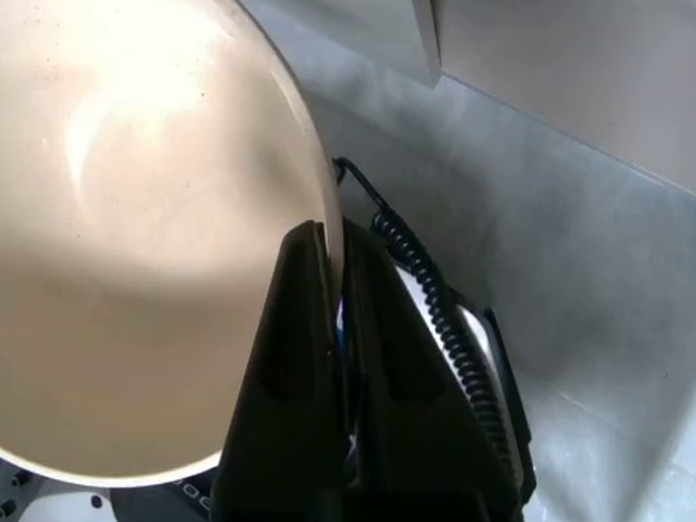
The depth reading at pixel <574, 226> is 64.2 centimeters.
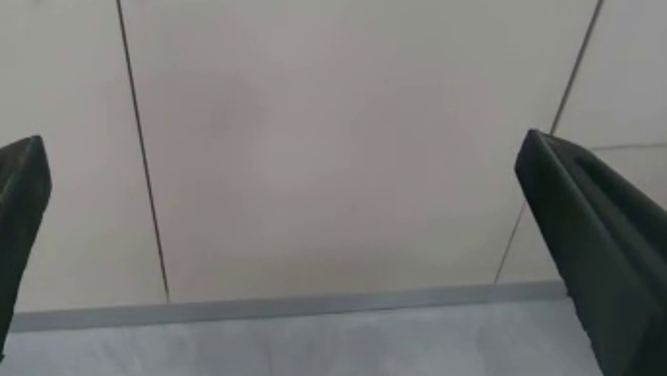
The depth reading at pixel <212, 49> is 64.0 centimeters.
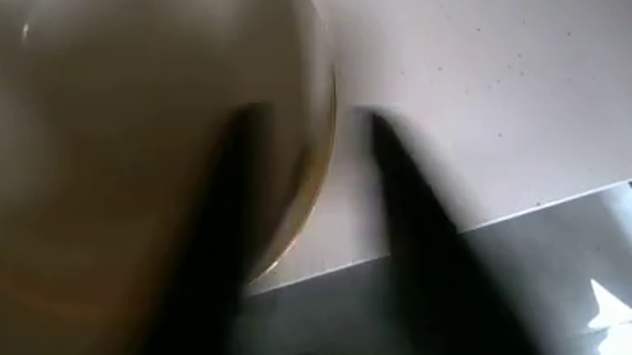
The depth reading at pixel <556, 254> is 59.6 centimeters.
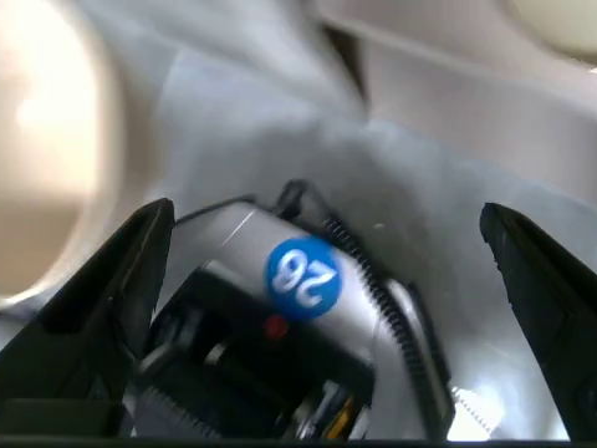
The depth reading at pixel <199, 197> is 81.3 centimeters.
